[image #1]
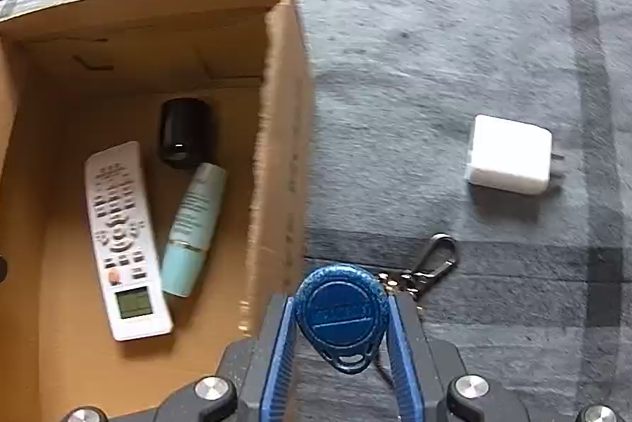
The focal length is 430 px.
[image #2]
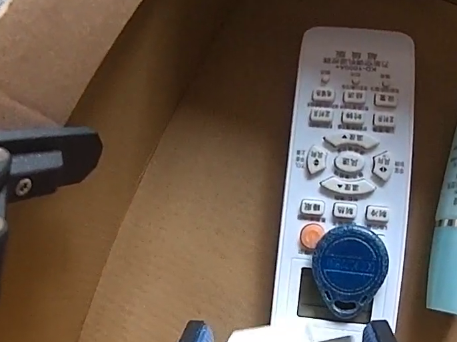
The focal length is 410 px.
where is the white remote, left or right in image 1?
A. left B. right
A
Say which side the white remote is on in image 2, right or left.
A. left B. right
B
